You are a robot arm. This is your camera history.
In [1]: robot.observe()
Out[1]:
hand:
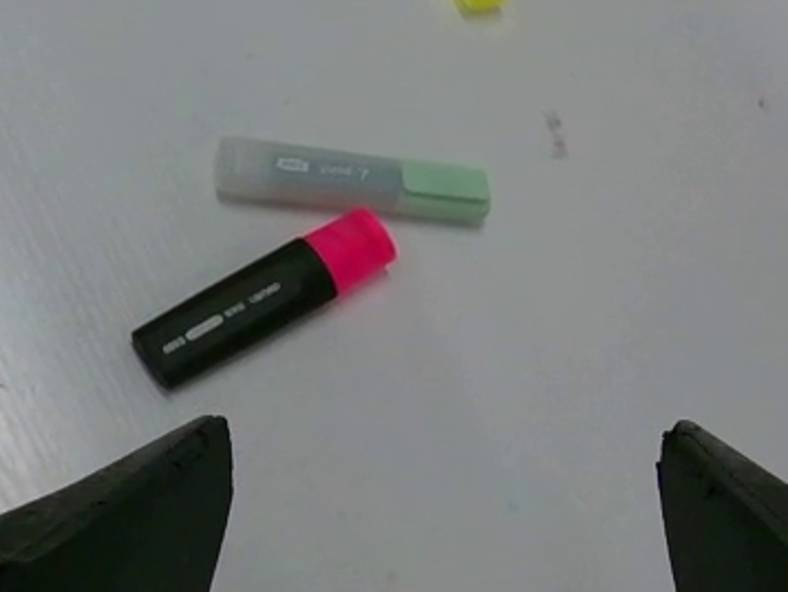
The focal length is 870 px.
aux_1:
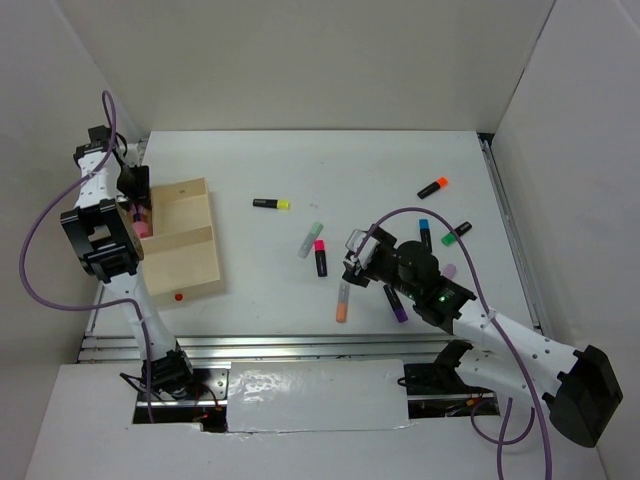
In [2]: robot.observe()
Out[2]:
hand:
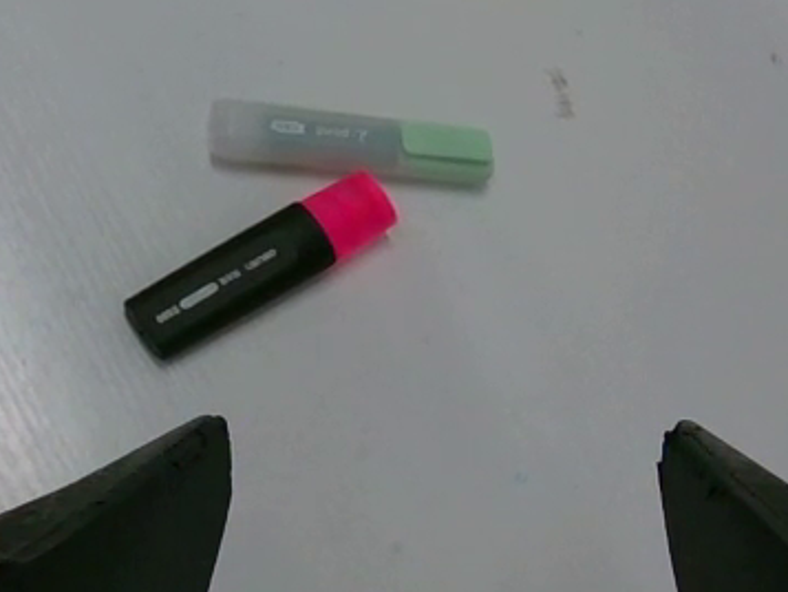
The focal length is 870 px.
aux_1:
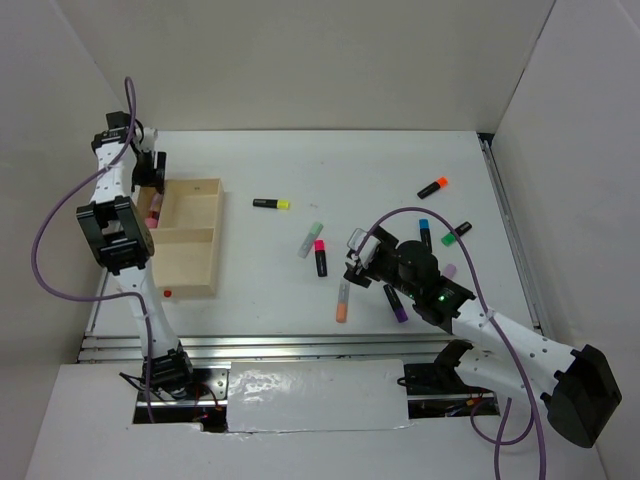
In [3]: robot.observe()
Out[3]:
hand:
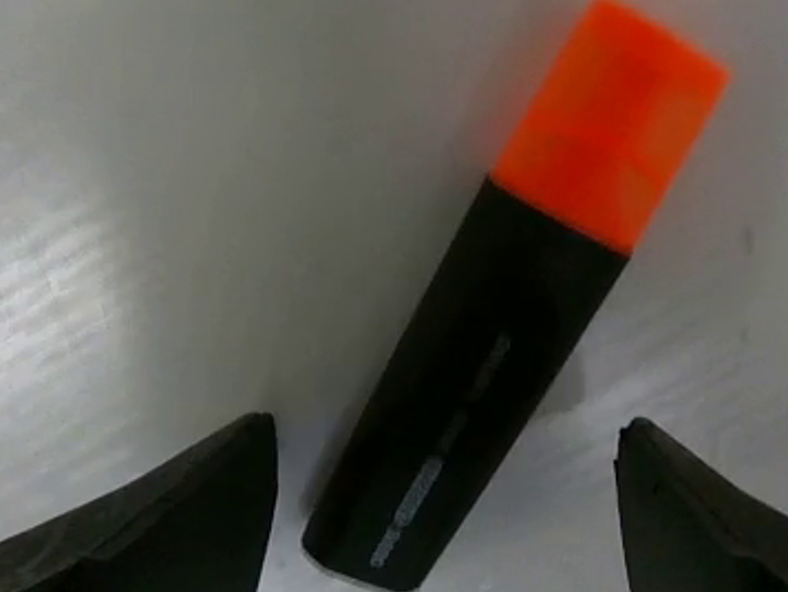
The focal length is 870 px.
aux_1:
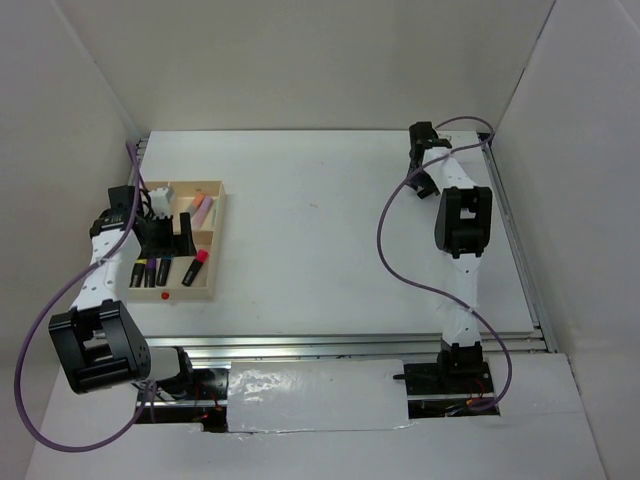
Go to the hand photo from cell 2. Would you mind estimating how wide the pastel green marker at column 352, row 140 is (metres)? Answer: 0.022 m
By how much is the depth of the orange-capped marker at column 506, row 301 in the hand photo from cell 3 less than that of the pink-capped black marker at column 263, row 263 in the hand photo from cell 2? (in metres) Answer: 0.168 m
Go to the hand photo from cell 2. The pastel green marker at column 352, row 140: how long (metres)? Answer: 0.116 m
